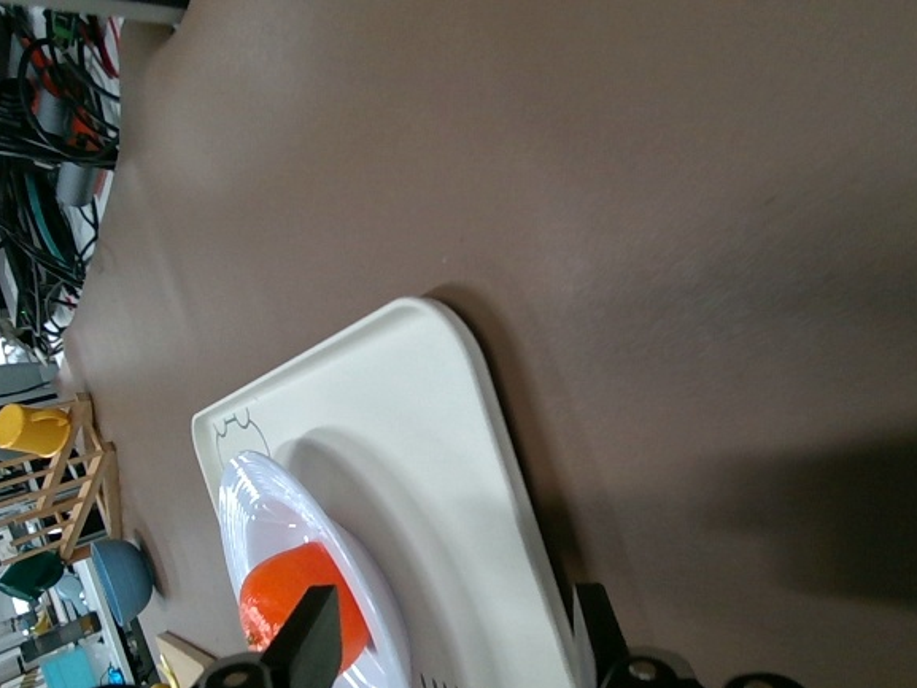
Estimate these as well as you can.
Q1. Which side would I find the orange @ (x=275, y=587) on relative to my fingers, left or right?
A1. Left.

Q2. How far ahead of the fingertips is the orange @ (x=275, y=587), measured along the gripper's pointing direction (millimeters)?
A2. About 147 mm.

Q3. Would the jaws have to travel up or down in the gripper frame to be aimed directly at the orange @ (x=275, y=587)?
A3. Down.

